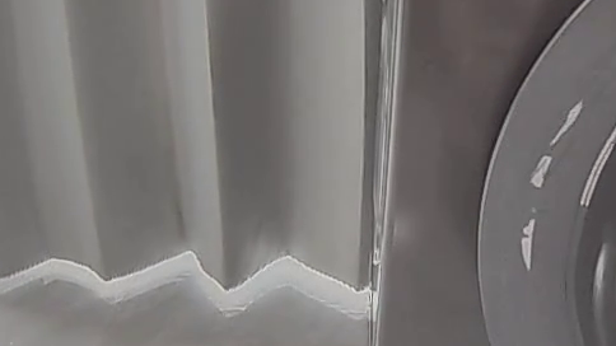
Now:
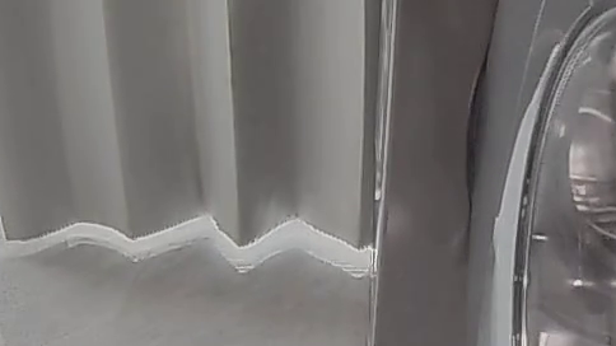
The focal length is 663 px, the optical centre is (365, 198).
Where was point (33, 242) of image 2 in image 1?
[2, 281]
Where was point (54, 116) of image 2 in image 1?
[23, 144]
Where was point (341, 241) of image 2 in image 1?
[337, 280]
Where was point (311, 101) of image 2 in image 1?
[303, 128]
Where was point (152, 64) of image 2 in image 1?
[127, 88]
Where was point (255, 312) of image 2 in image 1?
out of view
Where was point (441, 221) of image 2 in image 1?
[452, 305]
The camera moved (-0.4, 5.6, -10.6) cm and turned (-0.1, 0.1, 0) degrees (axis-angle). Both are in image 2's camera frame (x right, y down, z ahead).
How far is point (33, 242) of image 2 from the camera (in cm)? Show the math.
Same point in image 1: (2, 281)
Lens distortion: too large to triangulate
Estimated depth ≈ 121.5 cm
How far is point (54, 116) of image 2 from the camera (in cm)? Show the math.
Same point in image 1: (23, 144)
Lens distortion: too large to triangulate
Estimated depth ≈ 110.4 cm
